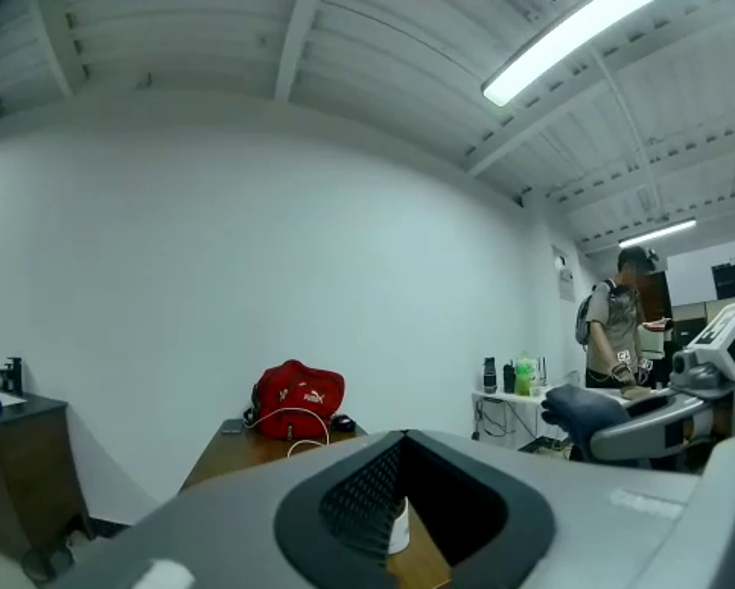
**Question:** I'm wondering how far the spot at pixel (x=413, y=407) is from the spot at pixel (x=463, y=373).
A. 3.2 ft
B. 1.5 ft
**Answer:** B.

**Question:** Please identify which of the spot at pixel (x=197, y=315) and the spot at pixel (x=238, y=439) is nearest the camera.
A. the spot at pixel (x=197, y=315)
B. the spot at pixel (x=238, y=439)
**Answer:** B.

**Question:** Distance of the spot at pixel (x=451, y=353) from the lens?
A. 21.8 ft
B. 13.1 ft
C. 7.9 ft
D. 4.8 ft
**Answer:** D.

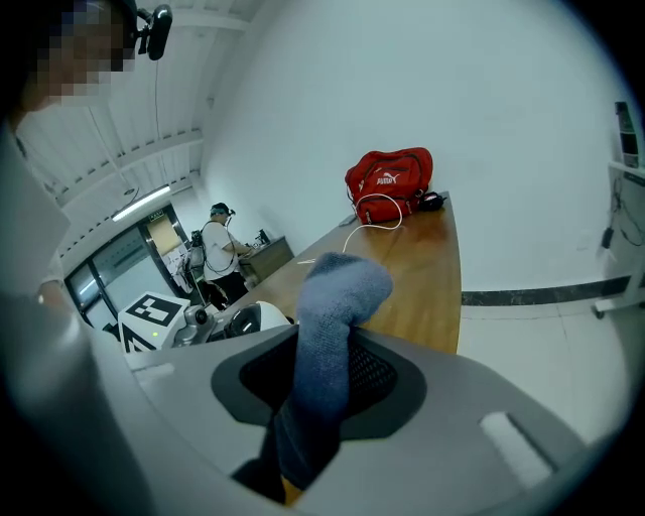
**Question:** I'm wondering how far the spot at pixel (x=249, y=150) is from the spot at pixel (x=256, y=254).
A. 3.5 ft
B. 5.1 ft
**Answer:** A.

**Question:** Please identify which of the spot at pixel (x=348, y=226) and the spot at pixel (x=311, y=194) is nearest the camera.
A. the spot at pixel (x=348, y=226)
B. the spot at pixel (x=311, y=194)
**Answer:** A.

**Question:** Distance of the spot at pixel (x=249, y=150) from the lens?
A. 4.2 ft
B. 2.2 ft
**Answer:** A.

